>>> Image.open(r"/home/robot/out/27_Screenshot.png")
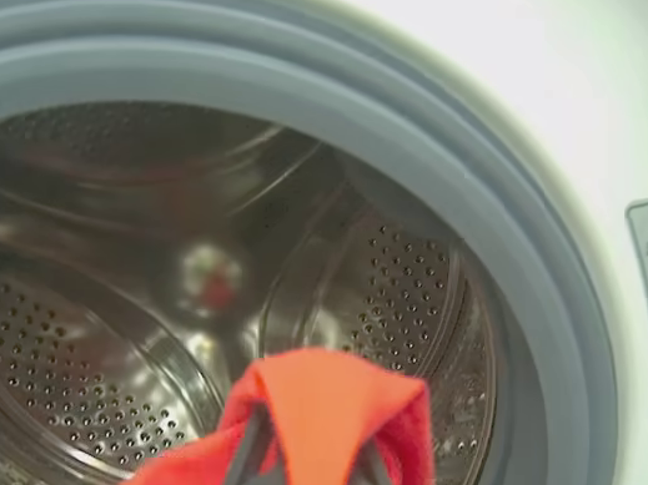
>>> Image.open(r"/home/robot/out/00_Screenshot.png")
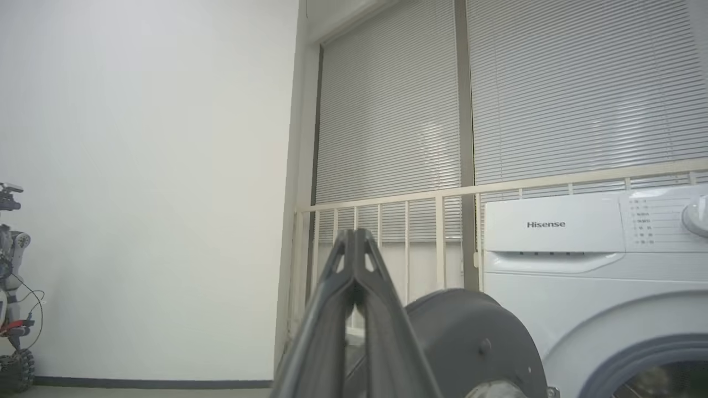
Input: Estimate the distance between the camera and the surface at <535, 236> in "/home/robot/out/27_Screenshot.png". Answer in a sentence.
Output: The camera depth at the surface at <535, 236> in "/home/robot/out/27_Screenshot.png" is 0.201 metres.
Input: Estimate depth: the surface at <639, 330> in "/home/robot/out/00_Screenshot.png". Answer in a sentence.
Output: The camera sees the surface at <639, 330> in "/home/robot/out/00_Screenshot.png" at a depth of 0.379 metres.
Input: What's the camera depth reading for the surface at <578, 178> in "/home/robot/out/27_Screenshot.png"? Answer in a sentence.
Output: The camera sees the surface at <578, 178> in "/home/robot/out/27_Screenshot.png" at a depth of 0.199 metres.
